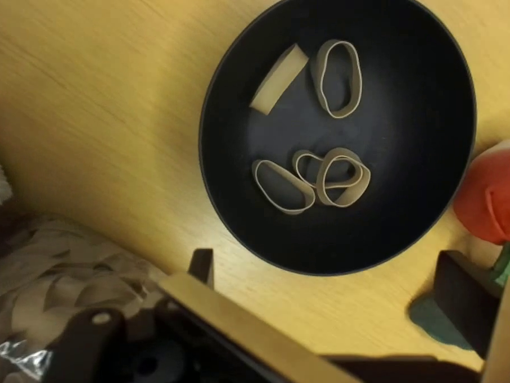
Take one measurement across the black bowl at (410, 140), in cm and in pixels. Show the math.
Actual size ≈ 17.7 cm
Edges: (198, 138), (474, 138)
Size in the image = 474 − 198 = 276 px
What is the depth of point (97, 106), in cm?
28.0
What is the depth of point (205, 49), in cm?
27.9
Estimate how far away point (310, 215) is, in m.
0.317
